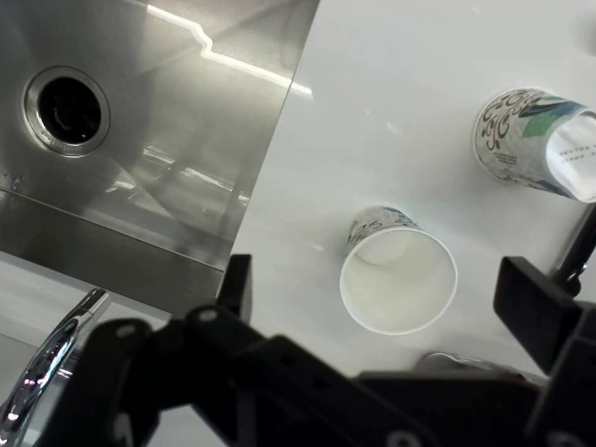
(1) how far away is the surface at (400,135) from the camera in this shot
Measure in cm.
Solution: ~42.0 centimetres
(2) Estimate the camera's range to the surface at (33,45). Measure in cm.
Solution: ~58.5 centimetres
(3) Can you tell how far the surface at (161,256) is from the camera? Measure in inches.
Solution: ~25.0 inches
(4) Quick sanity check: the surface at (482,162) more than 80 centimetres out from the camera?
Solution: no
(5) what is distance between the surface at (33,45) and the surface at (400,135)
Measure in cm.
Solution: ~49.0 centimetres
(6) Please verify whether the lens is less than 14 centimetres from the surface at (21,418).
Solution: no
